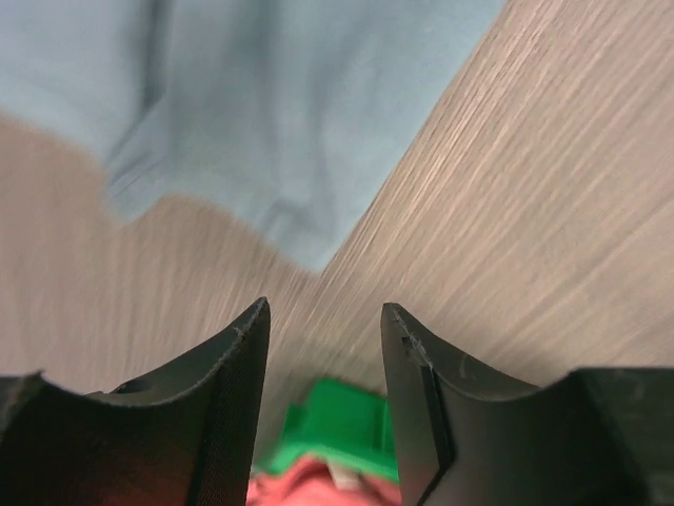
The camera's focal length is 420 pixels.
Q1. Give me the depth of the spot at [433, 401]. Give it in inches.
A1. 3.1 in

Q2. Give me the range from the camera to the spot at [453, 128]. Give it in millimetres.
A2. 177 mm

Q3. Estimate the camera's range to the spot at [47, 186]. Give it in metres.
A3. 0.226 m

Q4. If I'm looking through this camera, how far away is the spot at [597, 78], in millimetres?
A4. 158 mm

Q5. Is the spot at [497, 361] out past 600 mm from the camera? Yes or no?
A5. no

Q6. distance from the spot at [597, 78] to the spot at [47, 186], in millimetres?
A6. 271 mm

